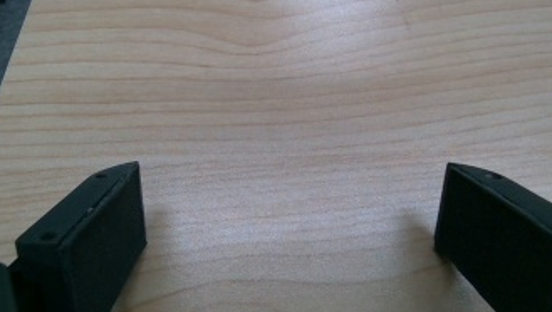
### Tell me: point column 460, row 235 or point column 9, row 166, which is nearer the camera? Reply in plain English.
Point column 460, row 235 is closer.

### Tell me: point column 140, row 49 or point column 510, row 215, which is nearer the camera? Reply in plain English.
Point column 510, row 215 is closer.

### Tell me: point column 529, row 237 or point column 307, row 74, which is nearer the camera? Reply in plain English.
Point column 529, row 237 is closer.

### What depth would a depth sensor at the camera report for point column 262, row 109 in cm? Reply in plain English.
Depth: 12.2 cm.

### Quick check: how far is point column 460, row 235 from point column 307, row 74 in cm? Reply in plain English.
roughly 7.3 cm

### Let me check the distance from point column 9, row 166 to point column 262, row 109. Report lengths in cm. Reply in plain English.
I'd say 8.1 cm.

